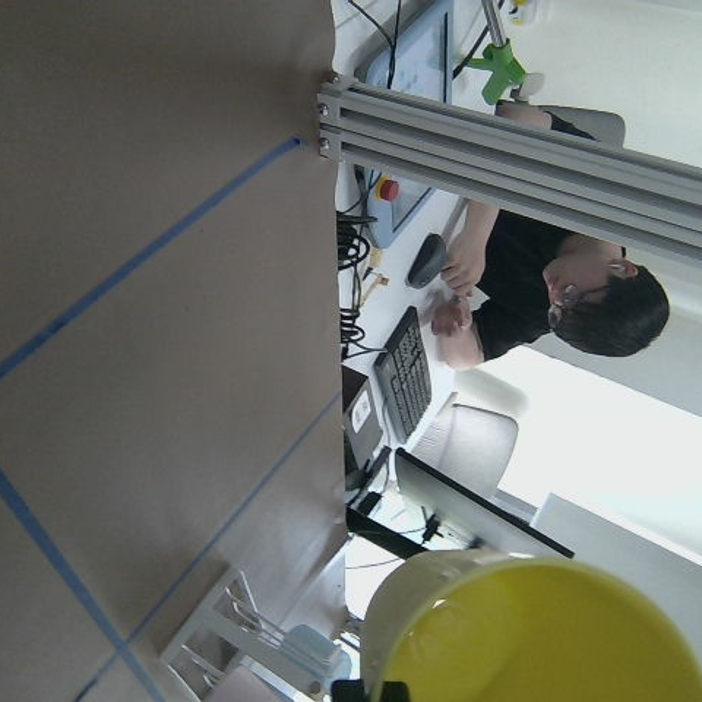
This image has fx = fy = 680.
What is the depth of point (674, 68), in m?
2.183
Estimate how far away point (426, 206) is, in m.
1.177
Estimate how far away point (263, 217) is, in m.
0.582
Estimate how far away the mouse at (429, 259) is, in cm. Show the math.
True span ≈ 10.0 cm
Endpoints: (417, 286), (441, 237)
Span in the image = √((441 - 417)² + (286 - 237)²) = 55 px
Depth = focal length × true span / span in the image = 680 × 10.0 / 55 = 123.6 cm
